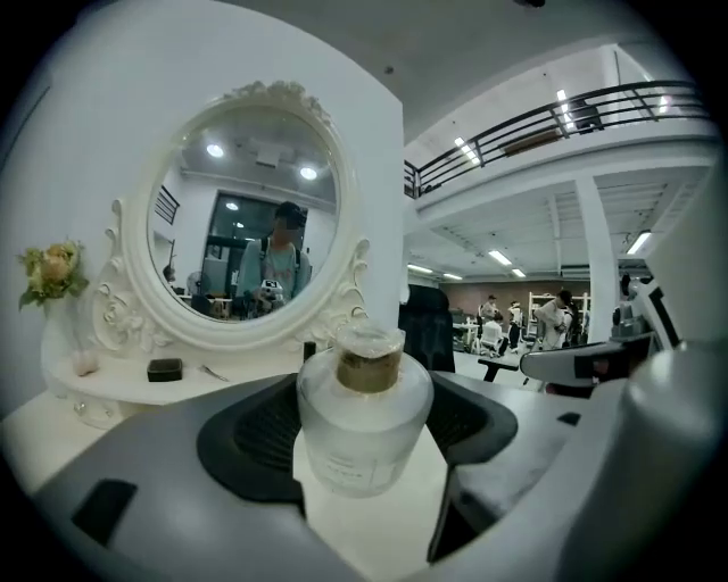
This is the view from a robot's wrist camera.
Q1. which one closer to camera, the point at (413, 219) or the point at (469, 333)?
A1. The point at (413, 219)

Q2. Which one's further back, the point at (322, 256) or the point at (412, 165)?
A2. The point at (412, 165)

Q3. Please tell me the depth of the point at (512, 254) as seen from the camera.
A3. About 3.48 m

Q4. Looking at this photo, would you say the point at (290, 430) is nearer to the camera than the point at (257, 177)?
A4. Yes

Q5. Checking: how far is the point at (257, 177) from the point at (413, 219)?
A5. About 2.86 m

